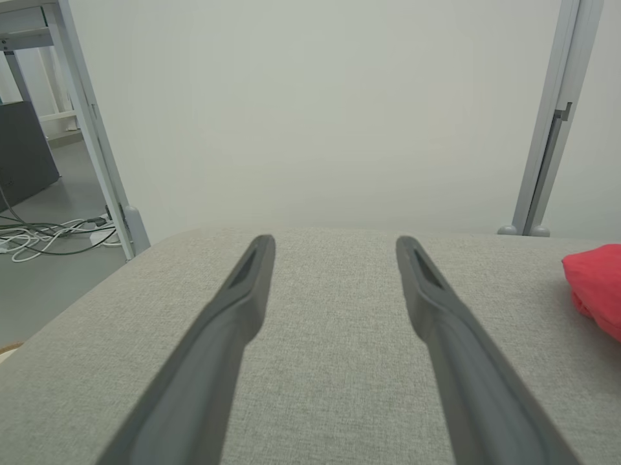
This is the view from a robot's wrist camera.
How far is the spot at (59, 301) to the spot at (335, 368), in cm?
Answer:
~108.5 centimetres
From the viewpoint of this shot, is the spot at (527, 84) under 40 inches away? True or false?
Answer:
true
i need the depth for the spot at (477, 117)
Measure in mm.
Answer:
581 millimetres or so.
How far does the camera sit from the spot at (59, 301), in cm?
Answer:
The depth is 100.6 centimetres.
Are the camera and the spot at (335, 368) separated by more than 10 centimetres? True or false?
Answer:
true
